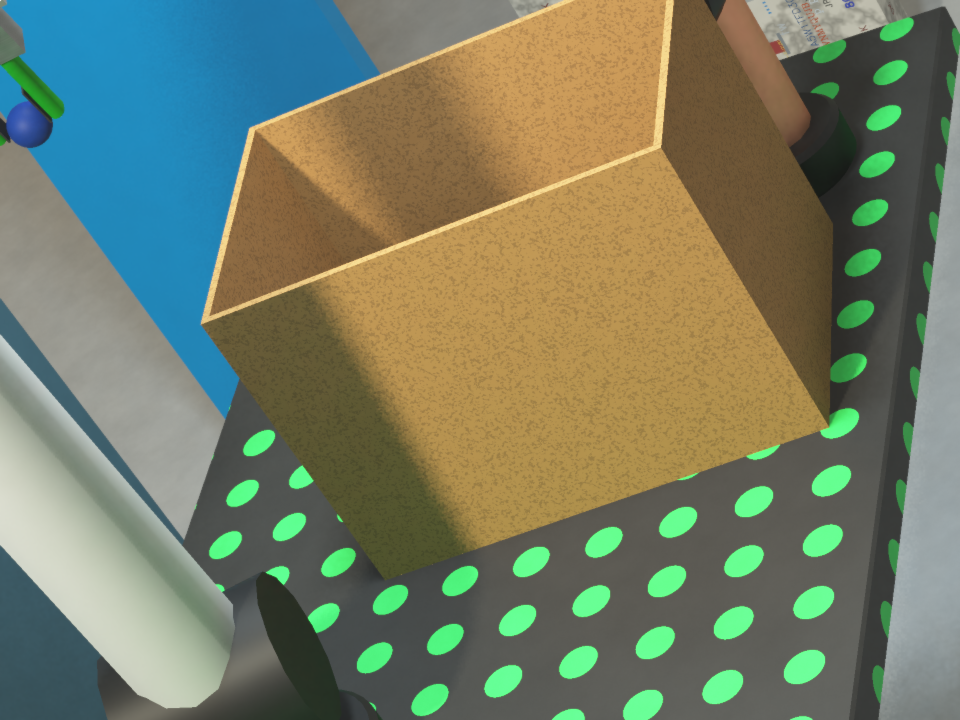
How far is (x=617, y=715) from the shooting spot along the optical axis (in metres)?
1.908

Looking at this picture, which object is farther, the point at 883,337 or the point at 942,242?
the point at 942,242

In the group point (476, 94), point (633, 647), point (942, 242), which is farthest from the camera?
point (942, 242)

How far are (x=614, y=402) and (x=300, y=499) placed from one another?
0.302m

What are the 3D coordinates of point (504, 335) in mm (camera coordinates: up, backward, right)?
(14, -1986, 14)

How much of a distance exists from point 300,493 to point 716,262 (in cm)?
41.4

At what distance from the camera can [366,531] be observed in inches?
82.35

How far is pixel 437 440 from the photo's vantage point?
204.1cm

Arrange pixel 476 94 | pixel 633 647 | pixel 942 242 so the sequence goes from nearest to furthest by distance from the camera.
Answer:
pixel 633 647, pixel 476 94, pixel 942 242

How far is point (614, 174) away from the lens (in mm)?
1908

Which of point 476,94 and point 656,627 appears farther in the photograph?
point 476,94

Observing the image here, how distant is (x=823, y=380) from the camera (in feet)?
6.655

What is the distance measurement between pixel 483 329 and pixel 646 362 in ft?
0.316

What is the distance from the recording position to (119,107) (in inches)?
145.28

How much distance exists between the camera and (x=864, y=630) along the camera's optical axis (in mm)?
1860

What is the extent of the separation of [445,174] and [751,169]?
219 mm

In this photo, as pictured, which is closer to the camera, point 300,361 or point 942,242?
point 300,361

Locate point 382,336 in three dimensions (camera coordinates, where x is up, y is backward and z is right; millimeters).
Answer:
(14, -1995, -57)

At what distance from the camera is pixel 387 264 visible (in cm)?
196.2

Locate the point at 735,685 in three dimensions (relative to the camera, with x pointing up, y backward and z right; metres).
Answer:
(-0.178, -1.877, 0.140)

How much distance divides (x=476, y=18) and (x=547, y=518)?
8.701ft

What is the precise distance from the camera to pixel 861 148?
2.211 m

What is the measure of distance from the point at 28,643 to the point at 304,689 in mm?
694
